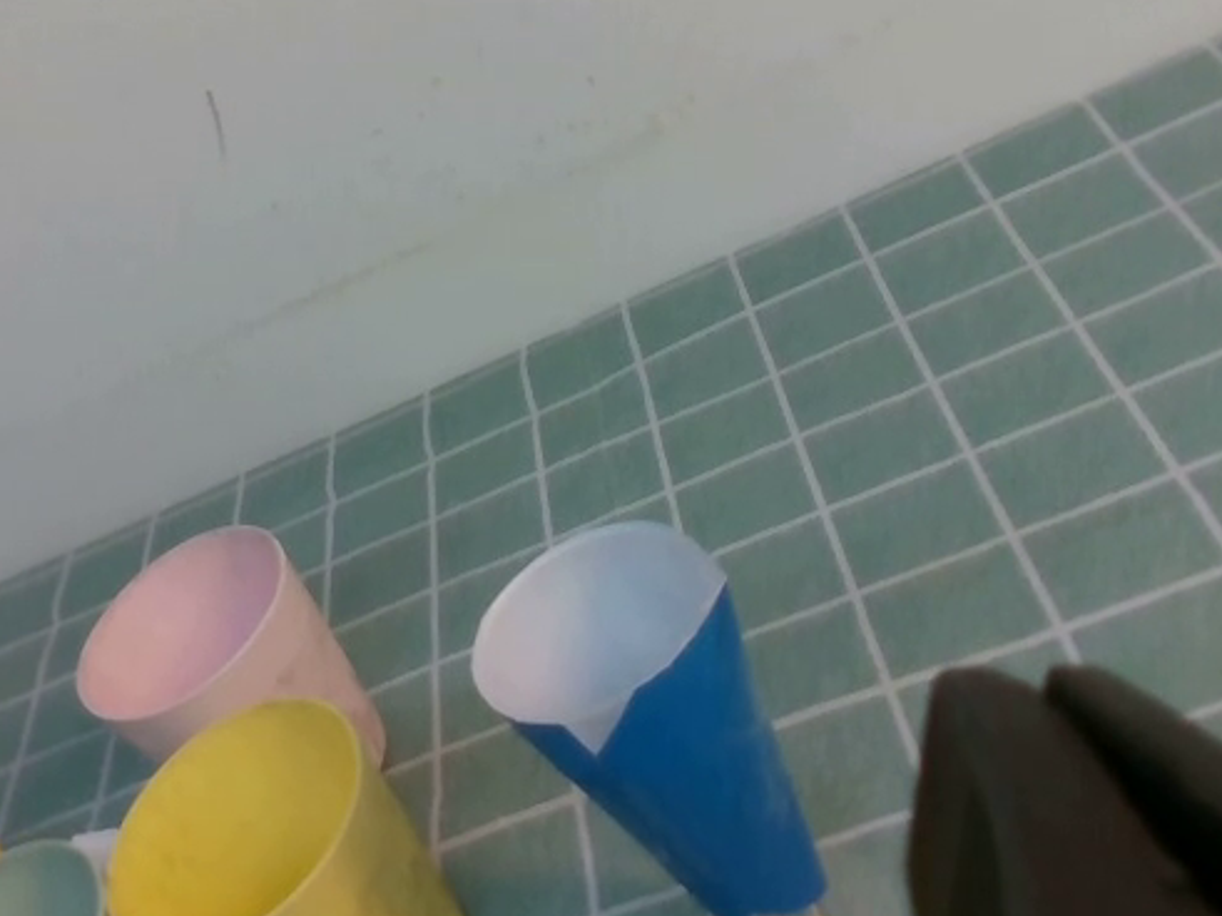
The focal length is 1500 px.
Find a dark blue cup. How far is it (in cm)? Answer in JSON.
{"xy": [635, 718], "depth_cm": 29.0}
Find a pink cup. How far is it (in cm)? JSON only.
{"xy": [207, 643], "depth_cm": 48.0}
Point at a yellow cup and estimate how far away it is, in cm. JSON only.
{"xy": [275, 827], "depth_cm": 39.9}
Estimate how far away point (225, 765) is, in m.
0.397
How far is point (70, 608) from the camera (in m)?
0.613
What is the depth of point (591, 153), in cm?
55.0
